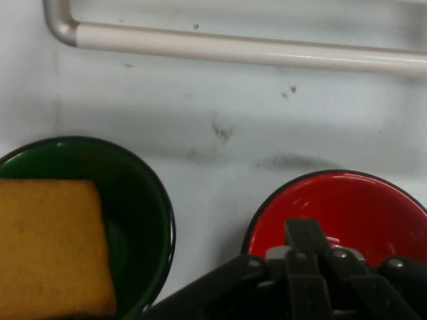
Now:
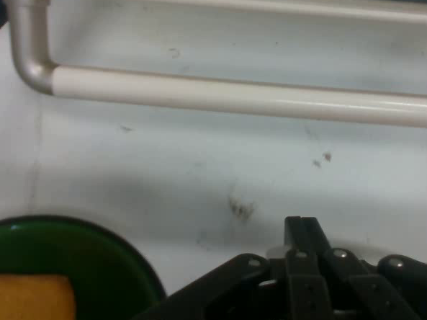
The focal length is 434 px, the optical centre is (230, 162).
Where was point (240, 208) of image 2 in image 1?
[222, 131]
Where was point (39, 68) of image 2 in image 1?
[66, 27]
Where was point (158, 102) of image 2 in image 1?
[156, 52]
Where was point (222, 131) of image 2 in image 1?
[208, 68]
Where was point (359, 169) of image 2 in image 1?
[318, 99]
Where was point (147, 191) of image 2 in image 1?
[148, 118]
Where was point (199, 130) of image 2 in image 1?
[188, 67]
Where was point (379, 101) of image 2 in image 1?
[319, 52]
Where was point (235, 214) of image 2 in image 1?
[218, 135]
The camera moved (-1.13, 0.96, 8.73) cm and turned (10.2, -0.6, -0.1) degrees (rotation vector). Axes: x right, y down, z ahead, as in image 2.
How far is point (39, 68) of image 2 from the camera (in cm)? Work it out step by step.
In image 1: (66, 27)
Lens distortion: small
Without the rotation = (66, 27) rotated by (-10.2, 0.6, 0.1) degrees = (77, 108)
Parallax in y = 108 − 68 = 40 px
Pixels from centre = 108 − 162 = -54 px
Depth = (focal length × move down − pixels from centre × move ahead) ÷ parallax = (434 × 0.96 − (-54) × 8.73) ÷ 40 = (416.64 − (-471.42)) ÷ 40 = 888.06 ÷ 40 = 22.2 cm
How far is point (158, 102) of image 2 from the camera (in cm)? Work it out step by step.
In image 1: (156, 52)
Lens distortion: small
Without the rotation = (156, 52) rotated by (-10.2, 0.6, 0.1) degrees = (163, 131)
Parallax in y = 131 − 102 = 29 px
Pixels from centre = 131 − 162 = -31 px
Depth = (focal length × move down − pixels from centre × move ahead) ÷ parallax = (434 × 0.96 − (-31) × 8.73) ÷ 29 = (416.64 − (-270.63)) ÷ 29 = 687.27 ÷ 29 = 23.7 cm
